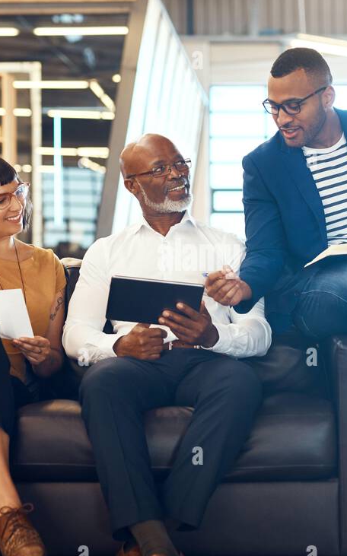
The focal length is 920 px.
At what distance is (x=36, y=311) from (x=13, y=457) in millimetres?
480

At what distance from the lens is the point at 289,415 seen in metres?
2.35

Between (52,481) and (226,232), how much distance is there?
1003mm

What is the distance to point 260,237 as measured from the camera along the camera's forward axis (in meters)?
2.75

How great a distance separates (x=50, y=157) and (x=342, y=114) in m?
5.38

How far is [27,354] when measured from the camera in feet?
8.16

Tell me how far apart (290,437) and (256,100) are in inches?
476

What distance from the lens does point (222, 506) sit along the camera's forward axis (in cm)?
231

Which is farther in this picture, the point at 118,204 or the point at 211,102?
the point at 211,102

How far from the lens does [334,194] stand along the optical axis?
2751 mm

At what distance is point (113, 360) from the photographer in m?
2.40

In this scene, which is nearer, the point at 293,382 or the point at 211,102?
the point at 293,382

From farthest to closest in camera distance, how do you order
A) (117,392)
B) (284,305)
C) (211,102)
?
(211,102) → (284,305) → (117,392)

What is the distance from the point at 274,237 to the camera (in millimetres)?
2757

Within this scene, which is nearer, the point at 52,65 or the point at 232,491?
the point at 232,491

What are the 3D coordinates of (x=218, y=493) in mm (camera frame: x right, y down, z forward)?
(114, 543, 2313)

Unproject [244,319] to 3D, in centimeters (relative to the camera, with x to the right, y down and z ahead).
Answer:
(20, 12, 261)

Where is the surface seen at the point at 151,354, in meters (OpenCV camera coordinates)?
(-0.06, 0.20, 2.47)

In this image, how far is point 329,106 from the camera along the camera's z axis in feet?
9.18

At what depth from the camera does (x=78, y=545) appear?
2.34m

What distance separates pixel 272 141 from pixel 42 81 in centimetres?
537

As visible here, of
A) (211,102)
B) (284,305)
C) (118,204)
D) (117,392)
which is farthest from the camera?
(211,102)

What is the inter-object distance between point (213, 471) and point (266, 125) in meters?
12.2
